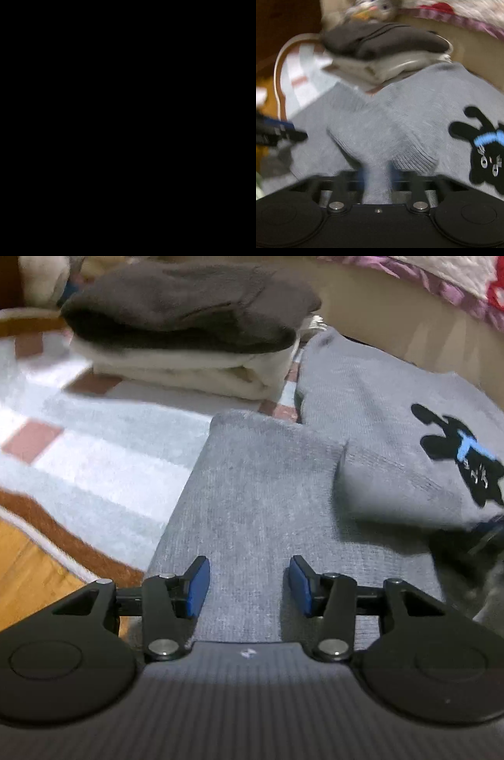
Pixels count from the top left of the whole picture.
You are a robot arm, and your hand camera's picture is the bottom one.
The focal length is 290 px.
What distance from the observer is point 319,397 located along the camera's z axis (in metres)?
0.317

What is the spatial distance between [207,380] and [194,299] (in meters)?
0.093

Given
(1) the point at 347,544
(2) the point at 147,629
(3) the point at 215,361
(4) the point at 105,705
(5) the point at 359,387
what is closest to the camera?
(4) the point at 105,705

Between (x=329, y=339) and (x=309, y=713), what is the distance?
54.3 centimetres

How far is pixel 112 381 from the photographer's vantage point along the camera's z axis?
31.0 centimetres

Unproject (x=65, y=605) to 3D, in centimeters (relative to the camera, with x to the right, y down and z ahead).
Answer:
(-6.0, 3.2, 7.6)

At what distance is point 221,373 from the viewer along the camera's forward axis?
0.914 ft

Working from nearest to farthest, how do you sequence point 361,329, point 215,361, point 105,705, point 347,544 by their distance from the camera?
point 105,705, point 347,544, point 215,361, point 361,329

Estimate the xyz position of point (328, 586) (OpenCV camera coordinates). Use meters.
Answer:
(0.030, 0.030, 0.107)

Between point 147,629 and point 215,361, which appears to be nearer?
point 147,629

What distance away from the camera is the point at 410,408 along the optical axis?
1.127 ft

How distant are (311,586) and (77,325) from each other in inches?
13.01

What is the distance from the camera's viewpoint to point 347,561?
6.43 inches

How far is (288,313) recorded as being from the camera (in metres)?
0.237

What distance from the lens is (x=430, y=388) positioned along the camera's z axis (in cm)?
42.8

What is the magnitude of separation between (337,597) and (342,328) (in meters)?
0.618

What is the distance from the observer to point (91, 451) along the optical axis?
24.0 centimetres

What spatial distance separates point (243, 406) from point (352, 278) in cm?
42.7

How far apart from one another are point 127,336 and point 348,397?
26.8cm

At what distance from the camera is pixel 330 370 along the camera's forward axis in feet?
1.214

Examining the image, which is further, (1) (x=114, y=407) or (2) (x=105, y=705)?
(1) (x=114, y=407)

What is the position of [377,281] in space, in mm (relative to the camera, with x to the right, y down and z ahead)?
(254, -451, 402)
